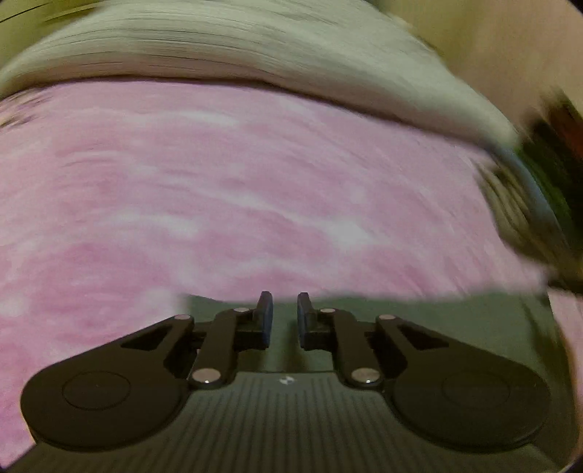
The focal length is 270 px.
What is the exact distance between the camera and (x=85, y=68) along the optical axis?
0.327 meters

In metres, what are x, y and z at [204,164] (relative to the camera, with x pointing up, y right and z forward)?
(0.080, -0.087, 0.277)

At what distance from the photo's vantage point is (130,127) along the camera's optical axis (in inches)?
11.48

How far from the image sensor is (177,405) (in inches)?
1.96

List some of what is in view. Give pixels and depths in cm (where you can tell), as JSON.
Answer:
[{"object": "dark grey-green garment", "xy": [437, 324]}, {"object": "pink bedspread", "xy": [219, 189], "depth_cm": 25.9}]

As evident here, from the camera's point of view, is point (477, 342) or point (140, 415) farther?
point (477, 342)

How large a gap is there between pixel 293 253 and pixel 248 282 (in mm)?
49

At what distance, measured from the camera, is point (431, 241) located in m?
0.291

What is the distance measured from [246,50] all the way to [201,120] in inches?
6.71

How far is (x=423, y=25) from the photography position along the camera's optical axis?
1147 mm

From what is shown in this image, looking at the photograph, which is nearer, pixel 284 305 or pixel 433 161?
pixel 284 305

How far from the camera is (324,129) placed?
38.7 cm

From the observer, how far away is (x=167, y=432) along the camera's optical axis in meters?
0.041

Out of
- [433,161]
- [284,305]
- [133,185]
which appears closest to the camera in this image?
[284,305]

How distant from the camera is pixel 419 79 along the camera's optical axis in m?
0.487

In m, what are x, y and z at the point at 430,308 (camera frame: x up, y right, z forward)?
(-0.066, 0.137, 0.228)

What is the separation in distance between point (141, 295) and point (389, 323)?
0.166 metres

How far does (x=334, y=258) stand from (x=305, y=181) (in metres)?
0.102
